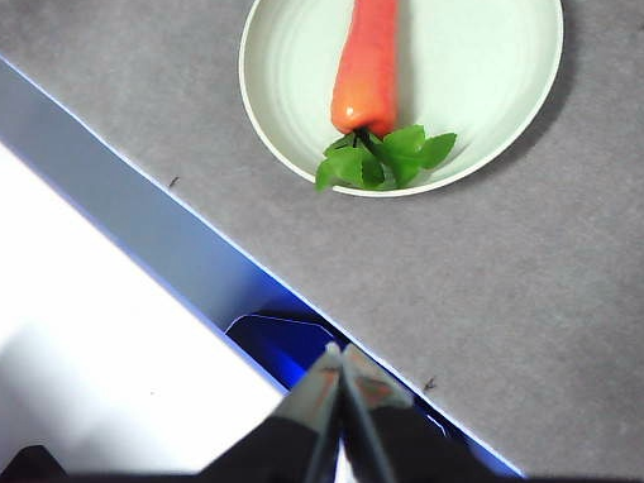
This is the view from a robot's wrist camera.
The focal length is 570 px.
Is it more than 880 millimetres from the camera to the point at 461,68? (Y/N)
N
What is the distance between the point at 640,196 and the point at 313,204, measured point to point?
~193 millimetres
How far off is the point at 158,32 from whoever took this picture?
~434 millimetres
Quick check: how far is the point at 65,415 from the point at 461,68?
~339 millimetres
